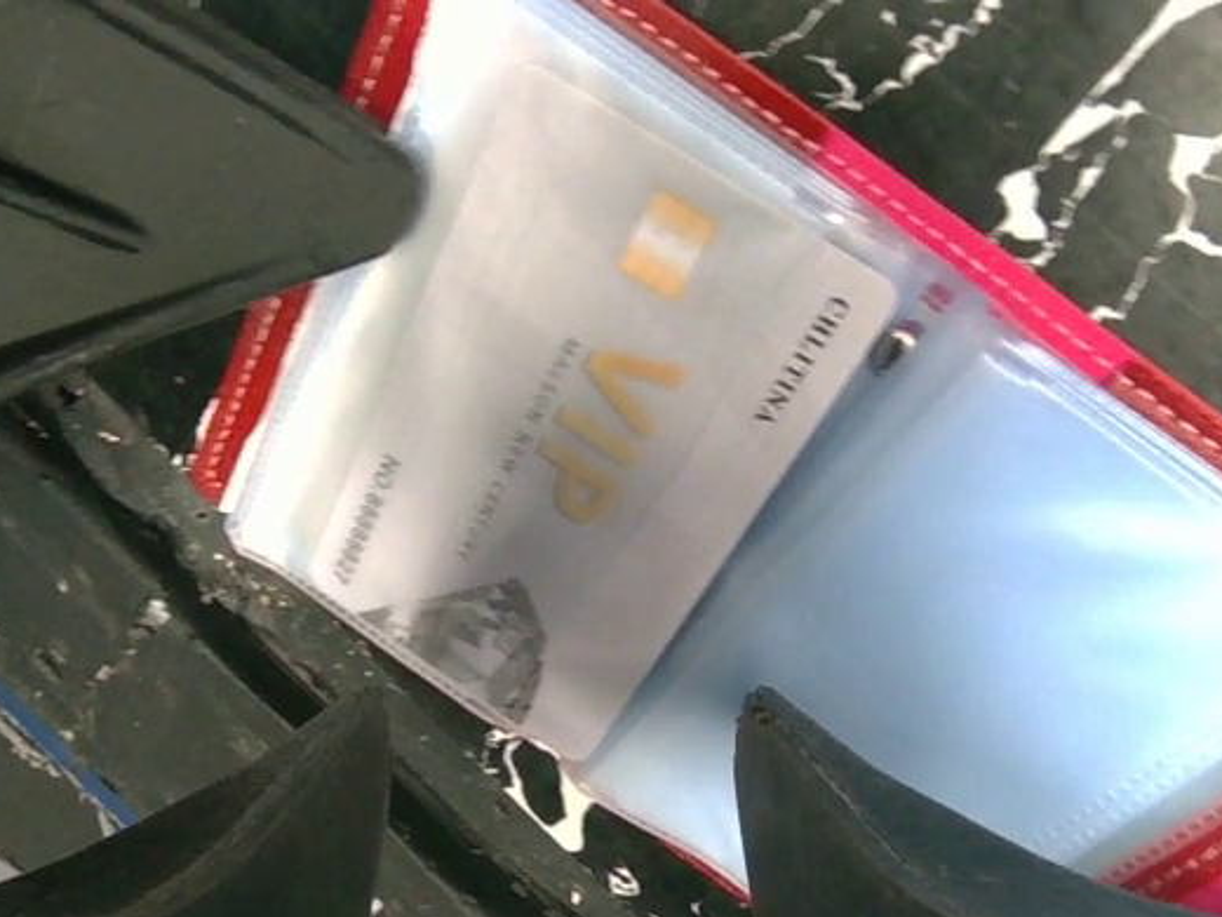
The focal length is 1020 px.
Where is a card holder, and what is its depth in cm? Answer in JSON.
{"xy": [692, 440], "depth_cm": 13.3}
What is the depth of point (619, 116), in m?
0.118
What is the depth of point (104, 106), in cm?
10.3
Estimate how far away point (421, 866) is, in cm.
21.6
